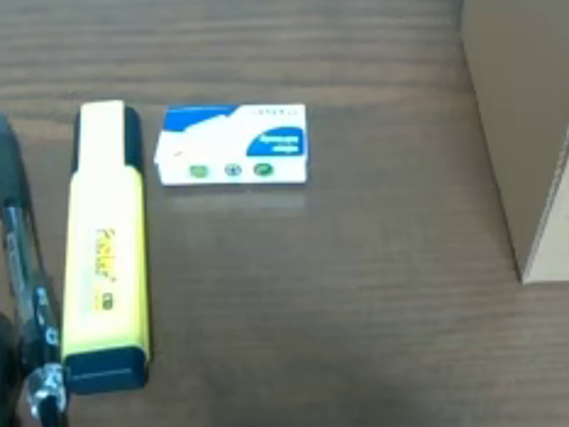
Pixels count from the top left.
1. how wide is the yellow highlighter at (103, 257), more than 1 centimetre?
yes
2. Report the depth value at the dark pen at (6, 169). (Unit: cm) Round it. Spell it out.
twenty-eight centimetres
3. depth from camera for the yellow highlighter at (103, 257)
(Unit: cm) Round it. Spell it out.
twenty-five centimetres
